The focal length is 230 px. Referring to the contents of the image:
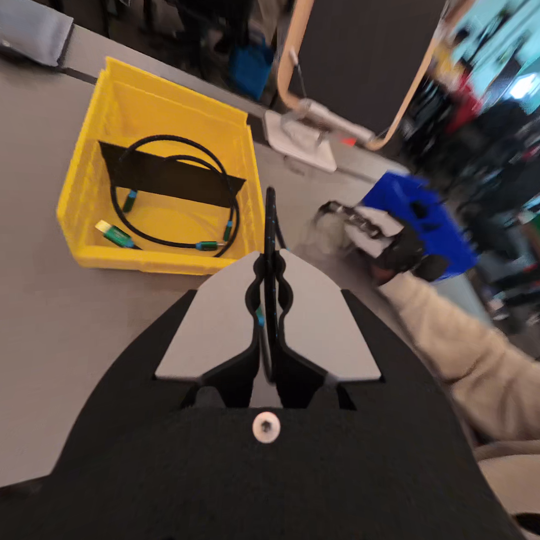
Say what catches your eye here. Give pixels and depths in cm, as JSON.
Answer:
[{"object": "thin black divider", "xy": [175, 178], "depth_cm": 34.8}, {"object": "yellow plastic bin", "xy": [87, 181], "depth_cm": 25.2}, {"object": "beige sleeve", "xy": [456, 350], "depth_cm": 47.0}, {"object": "smooth grey bench", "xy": [38, 306], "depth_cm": 24.4}]

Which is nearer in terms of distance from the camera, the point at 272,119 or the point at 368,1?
the point at 368,1

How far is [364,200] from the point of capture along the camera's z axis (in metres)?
0.662

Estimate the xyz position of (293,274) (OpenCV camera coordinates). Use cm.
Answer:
(1.1, 0.2, 10.4)

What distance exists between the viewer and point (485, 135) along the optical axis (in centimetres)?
238.2

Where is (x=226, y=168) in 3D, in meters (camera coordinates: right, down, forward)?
(-0.088, -0.205, 0.456)

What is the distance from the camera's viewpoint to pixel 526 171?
1624 mm

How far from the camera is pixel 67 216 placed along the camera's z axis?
0.212 meters

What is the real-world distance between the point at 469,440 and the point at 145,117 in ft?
2.781

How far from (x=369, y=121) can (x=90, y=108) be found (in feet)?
1.805

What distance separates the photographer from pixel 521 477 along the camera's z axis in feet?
1.044

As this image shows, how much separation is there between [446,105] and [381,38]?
3.302 metres

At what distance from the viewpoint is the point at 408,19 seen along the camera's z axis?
46.7 centimetres

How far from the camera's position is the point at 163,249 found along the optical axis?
13.15 inches

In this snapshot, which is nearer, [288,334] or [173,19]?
[288,334]

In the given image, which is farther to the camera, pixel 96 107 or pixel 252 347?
pixel 96 107

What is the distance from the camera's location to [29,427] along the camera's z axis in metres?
0.204

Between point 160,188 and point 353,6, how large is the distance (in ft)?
1.619
